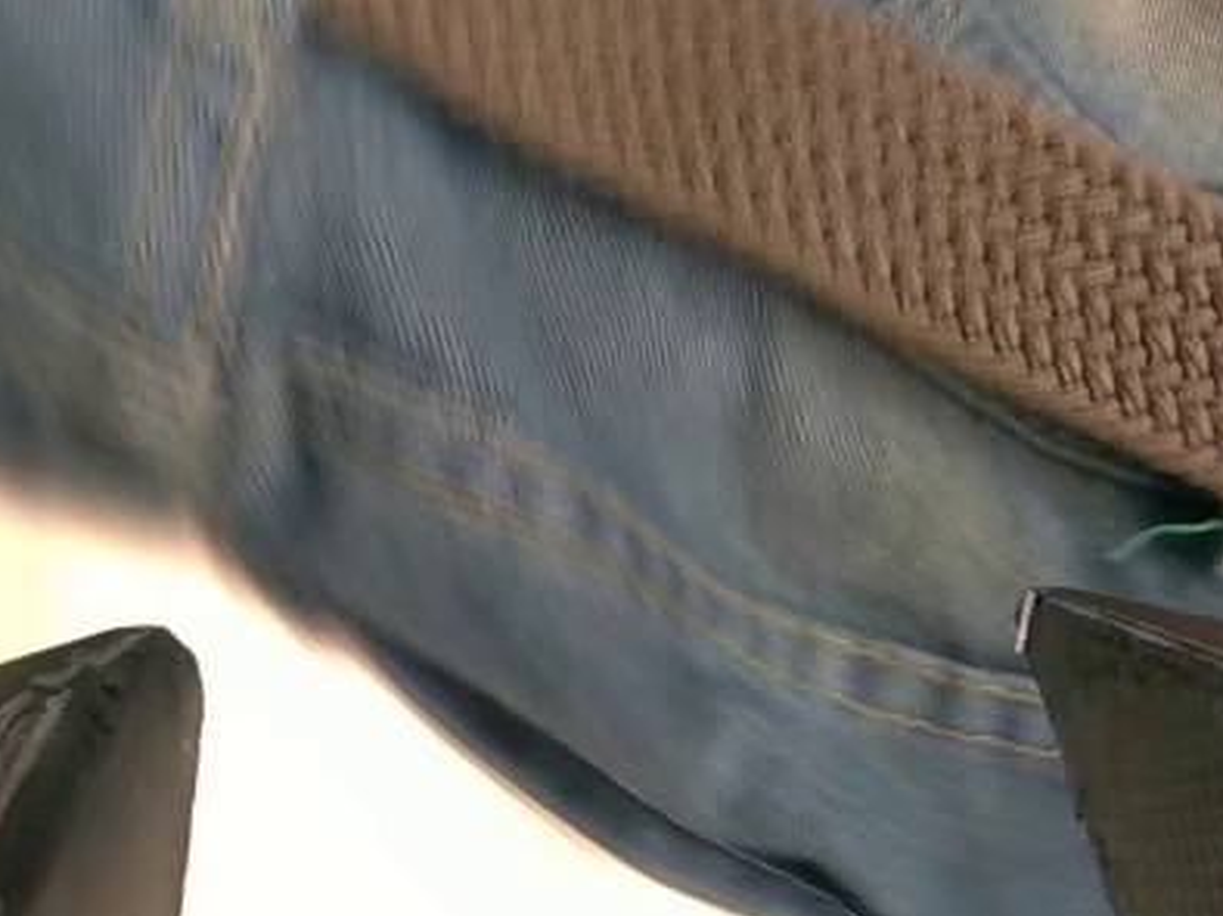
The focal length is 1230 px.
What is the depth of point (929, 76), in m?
0.127
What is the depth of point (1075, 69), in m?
0.150
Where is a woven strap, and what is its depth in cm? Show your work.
Position in the image: (743, 107)
Endpoints: (766, 264), (887, 22)
Apparent size = √((887 − 766)² + (264 − 22)²) = 271 px
Real size ≈ 2.8 cm
Distance = focal length × real size ÷ apparent size = 1230 × 2.8 ÷ 271 = 12.7 cm
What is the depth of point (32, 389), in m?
0.116
